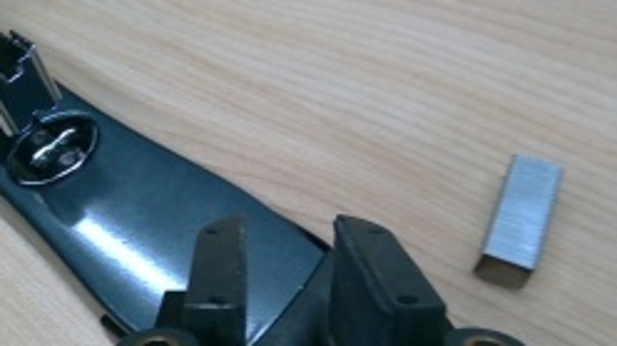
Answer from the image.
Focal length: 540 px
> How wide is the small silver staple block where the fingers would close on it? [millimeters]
Around 12 millimeters, I'd say.
